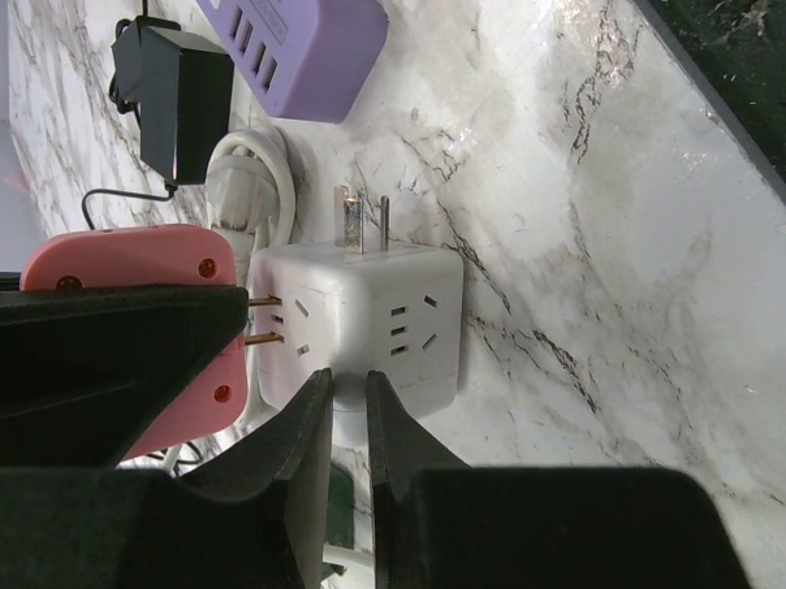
Is the pointing axis of your fingers within 30 millimetres of the purple power strip seen at (x=305, y=47)? no
hand lined up w/ the white cube-shaped socket adapter seen at (x=370, y=325) to within 28 millimetres? yes
Going 50 millimetres along the direction the fingers point: short of the purple power strip seen at (x=305, y=47) still? yes
Along the gripper's pointing direction, how far is the fingertip plane from the white cube-shaped socket adapter seen at (x=370, y=325)? (Unit: millimetres) Digits only. 11
